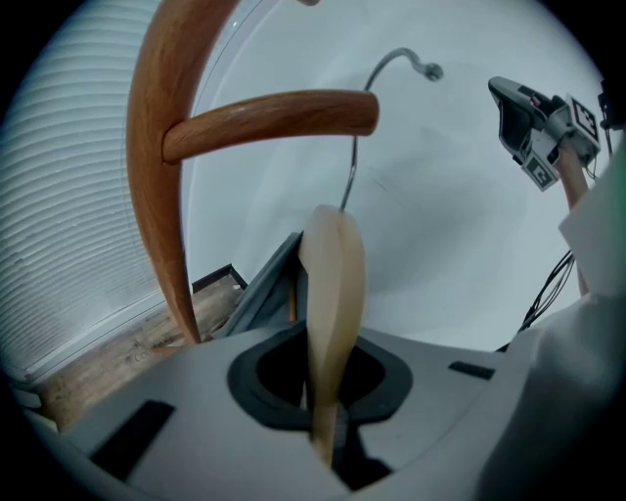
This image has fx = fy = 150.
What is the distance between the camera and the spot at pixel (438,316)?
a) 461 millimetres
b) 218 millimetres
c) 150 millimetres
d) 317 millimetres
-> d) 317 millimetres
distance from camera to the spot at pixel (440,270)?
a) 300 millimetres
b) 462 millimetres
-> a) 300 millimetres
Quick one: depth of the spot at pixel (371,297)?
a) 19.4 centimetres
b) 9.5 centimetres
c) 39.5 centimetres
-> c) 39.5 centimetres
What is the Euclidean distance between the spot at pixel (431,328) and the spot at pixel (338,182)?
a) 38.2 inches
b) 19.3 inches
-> b) 19.3 inches
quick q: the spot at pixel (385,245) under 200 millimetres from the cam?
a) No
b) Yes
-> a) No
